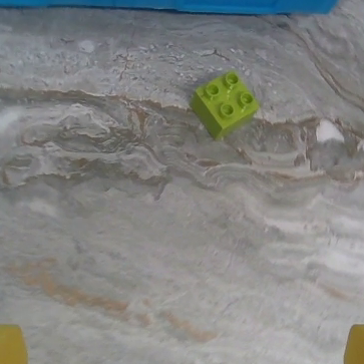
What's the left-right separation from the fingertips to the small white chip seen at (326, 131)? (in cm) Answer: 10.2 centimetres right
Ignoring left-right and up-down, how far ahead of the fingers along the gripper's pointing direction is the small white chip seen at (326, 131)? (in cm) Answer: 20.8 centimetres
